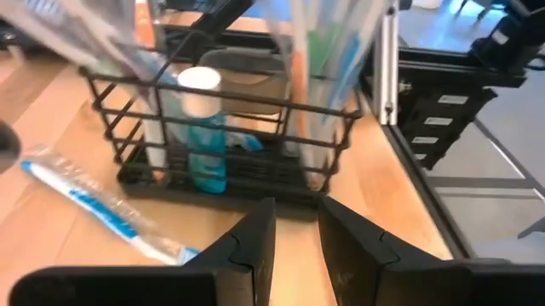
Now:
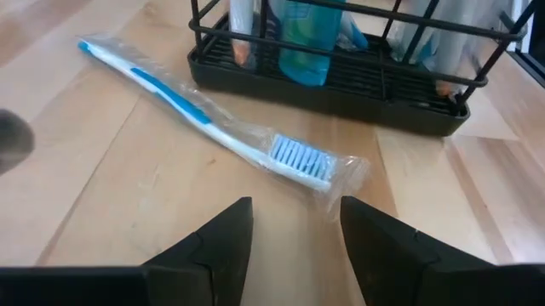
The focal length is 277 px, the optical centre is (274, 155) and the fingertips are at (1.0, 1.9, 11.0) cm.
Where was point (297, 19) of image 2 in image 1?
[197, 155]
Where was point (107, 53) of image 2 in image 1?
[48, 173]
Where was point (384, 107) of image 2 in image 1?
[271, 203]
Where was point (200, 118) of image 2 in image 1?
[128, 233]
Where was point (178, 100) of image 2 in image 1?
[110, 219]
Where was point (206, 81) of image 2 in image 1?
[134, 193]
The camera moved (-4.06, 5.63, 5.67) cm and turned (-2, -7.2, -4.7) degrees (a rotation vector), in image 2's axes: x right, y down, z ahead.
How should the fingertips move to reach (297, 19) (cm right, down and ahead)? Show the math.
In image 1: (197, 155)
Lens distortion: small
Without the rotation = (197, 155) rotated by (2, 7.2, 4.7) degrees = (234, 141)
Parallax in y = 141 - 19 = 122 px
Pixels from centre = 141 - 155 = -14 px
Depth = (focal length * move down - pixels from centre * move ahead) / parallax = (277 * 5.63 - (-14) * 5.67) / 122 = (1559.51 - (-79.38)) / 122 = 1638.89 / 122 = 13.4 cm
Right of the camera = (x - centre x) * depth / focal length = (297 - 274) * 13.4 / 277 = 1.1 cm
Down from the camera = (y - centre y) * depth / focal length = (19 - 155) * 13.4 / 277 = -6.6 cm
From the fingertips = (right, down, depth) - fingertips = (1.1, -6.6, 13.4) - (1.0, 1.9, 11.0) = (0.1, -8.5, 2.4) cm
Would the fingertips close on that exact spot? no
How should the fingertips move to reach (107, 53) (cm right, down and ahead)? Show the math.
In image 1: (48, 173)
Lens distortion: small
Without the rotation = (48, 173) rotated by (2, 7.2, 4.7) degrees = (101, 147)
Parallax in y = 147 - 53 = 94 px
Pixels from centre = 147 - 155 = -8 px
Depth = (focal length * move down - pixels from centre * move ahead) / parallax = (277 * 5.63 - (-8) * 5.67) / 94 = (1559.51 - (-45.36)) / 94 = 1604.87 / 94 = 17.1 cm
Right of the camera = (x - centre x) * depth / focal length = (107 - 274) * 17.1 / 277 = -10.3 cm
Down from the camera = (y - centre y) * depth / focal length = (53 - 155) * 17.1 / 277 = -6.3 cm
From the fingertips = (right, down, depth) - fingertips = (-10.3, -6.3, 17.1) - (1.0, 1.9, 11.0) = (-11.3, -8.2, 6.1) cm
Would the fingertips close on that exact spot? no
